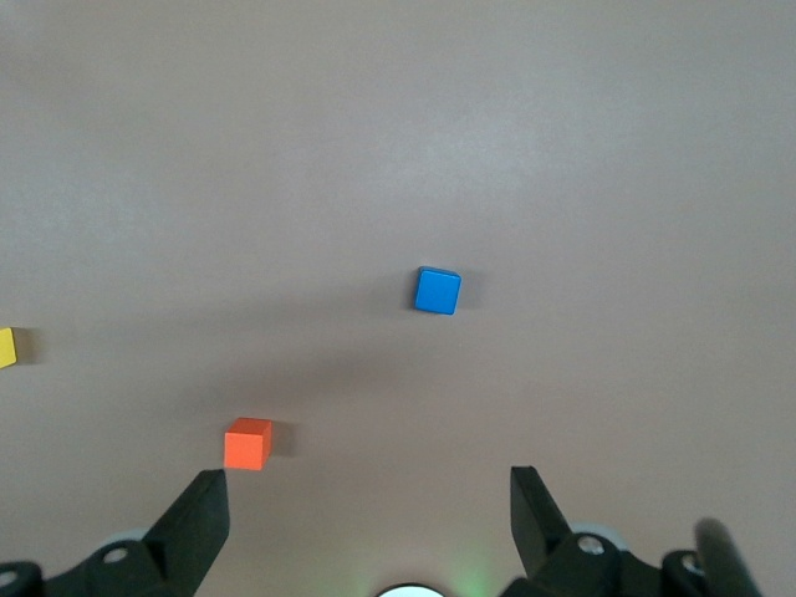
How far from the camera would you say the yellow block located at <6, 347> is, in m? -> 0.639 metres
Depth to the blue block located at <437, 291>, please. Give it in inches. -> 23.4 inches
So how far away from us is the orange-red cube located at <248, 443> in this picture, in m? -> 0.627 metres
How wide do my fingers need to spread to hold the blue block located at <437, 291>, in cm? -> 5.2 centimetres
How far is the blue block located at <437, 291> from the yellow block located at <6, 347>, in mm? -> 579 millimetres
